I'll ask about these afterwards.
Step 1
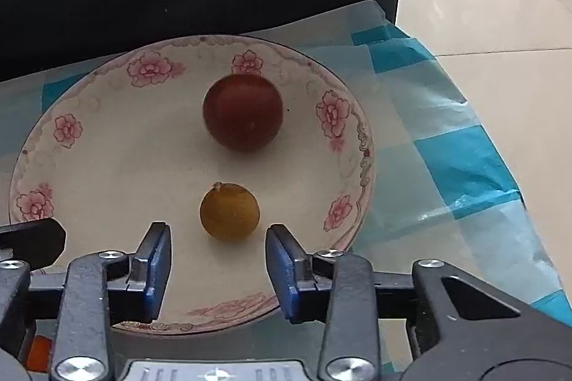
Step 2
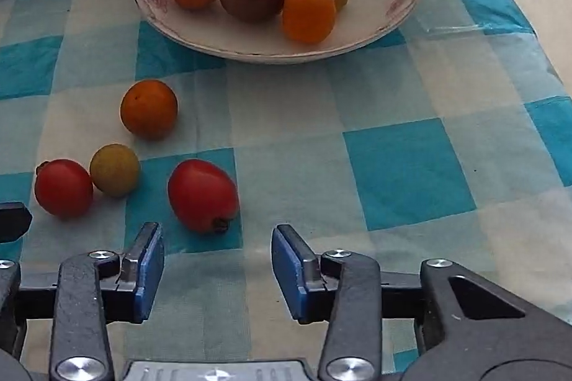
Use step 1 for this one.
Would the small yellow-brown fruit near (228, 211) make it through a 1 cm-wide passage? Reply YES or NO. NO.
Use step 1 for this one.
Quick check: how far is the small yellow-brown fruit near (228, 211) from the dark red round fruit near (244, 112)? 5.1 cm.
